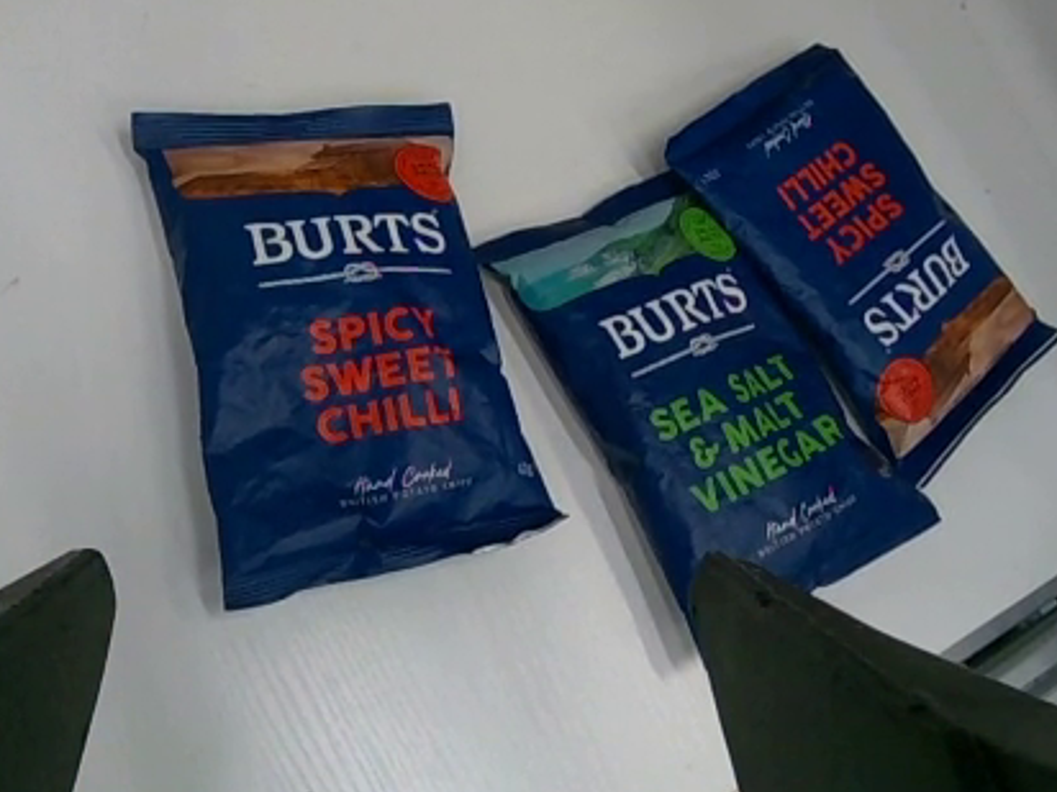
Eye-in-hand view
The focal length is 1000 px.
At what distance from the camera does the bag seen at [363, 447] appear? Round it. 0.37 m.
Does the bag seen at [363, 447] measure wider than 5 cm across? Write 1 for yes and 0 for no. 1
